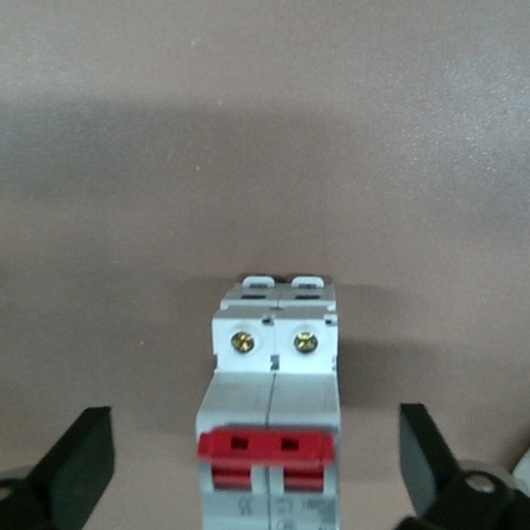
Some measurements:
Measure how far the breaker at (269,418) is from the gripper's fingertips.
About 46 mm.
